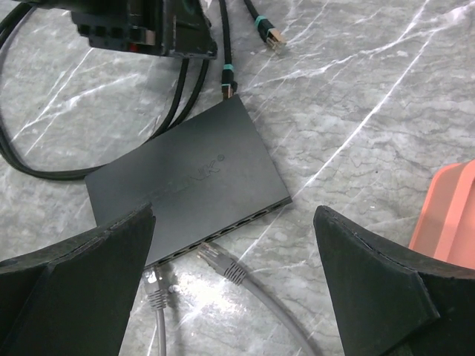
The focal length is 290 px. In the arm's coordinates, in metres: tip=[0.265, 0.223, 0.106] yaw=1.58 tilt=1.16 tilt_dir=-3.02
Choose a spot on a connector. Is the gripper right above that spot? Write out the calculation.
Connector: pixel (225, 266)
Where the gripper would land: (268, 229)
Gap right in the image ≈ -0.034 m
Gap up in the image ≈ -0.029 m
Image right, in the arm's axes = (cos(yaw), sin(yaw)) = (cos(1.58), sin(1.58)) = (-0.009, 1.000)
Image up, in the arm's axes = (-sin(yaw), cos(yaw)) = (-1.000, -0.009)
Move = gap right * image right + gap up * image up = -0.034 * (-0.009, 1.000) + (-0.029) * (-1.000, -0.009) = (0.029, -0.034) m
Target = tip + move = (0.265, 0.223) + (0.029, -0.034) = (0.294, 0.189) m
Distance to move = sqrt(0.029^2 + (-0.034)^2) = 0.045 m
Lined up (within 0.02 m)? 0.045 >= 0.02, so no
